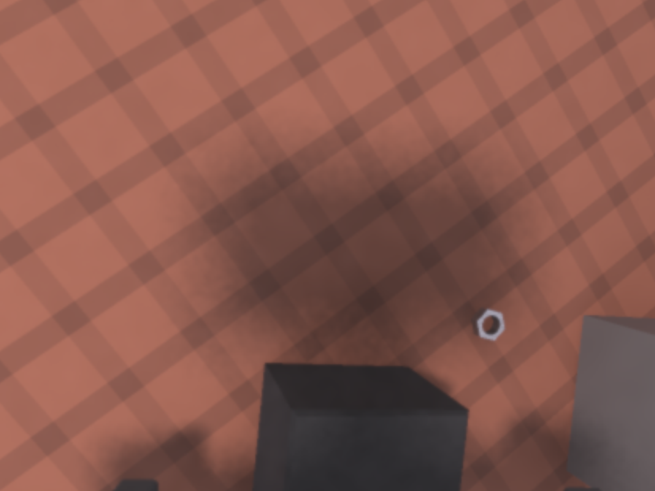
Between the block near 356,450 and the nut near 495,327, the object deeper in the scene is the nut.
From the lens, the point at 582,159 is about 0.221 m away.
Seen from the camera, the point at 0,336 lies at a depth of 0.181 m.
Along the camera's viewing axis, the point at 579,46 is 0.217 m out.
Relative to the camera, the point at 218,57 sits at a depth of 0.189 m.
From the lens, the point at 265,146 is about 0.194 m away.
